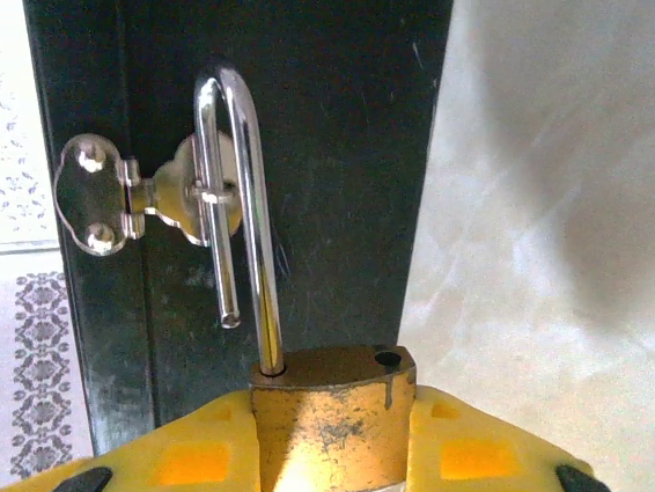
For this image, determine the depth of the shackle at (x=248, y=148). No need to be exact. Say it as you would aloud. Answer: seventy-six millimetres
Estimate how far from the lens the silvery hasp at (x=101, y=195) is. No need to be exact. Say it as you would aloud. Answer: seventy-seven millimetres
What's the camera depth reading for the padlock at (x=332, y=409)? No need to be exact. Say it as you would aloud. Answer: seventy-nine millimetres
